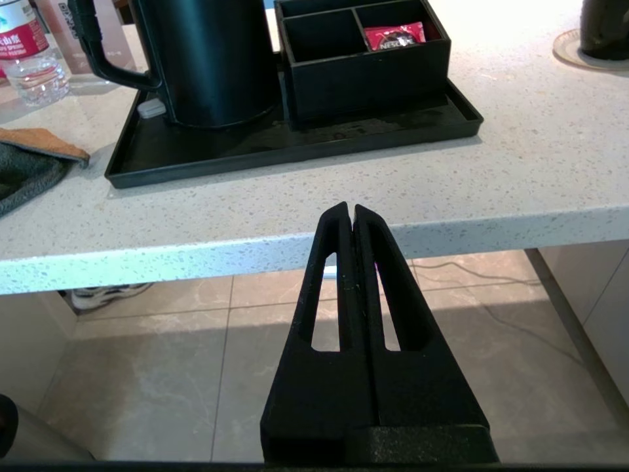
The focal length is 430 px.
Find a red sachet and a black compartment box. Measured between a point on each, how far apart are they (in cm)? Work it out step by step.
Red sachet: pixel (384, 33), depth ≈ 47.8 cm
Black compartment box: pixel (347, 79), depth ≈ 43.6 cm
Gap across the image ≈ 8.2 cm
Depth gap = 47.8 - 43.6 = 4.2 cm
Straight-line distance = √(gap across the image² + depth gap²) = √(8.2² + 4.2²) = 9.2 cm
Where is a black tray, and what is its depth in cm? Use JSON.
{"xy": [164, 153], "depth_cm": 43.3}
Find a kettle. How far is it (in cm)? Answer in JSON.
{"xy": [210, 76], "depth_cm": 42.2}
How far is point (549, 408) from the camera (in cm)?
106.2
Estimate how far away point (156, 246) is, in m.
0.337
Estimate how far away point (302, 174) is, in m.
0.393
